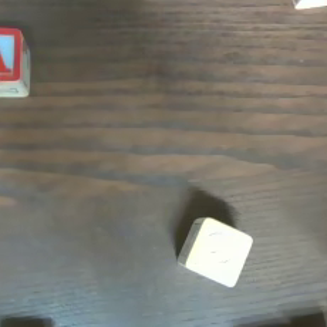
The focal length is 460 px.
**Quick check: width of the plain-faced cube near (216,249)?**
36 millimetres

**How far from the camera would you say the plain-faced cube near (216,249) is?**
256 millimetres

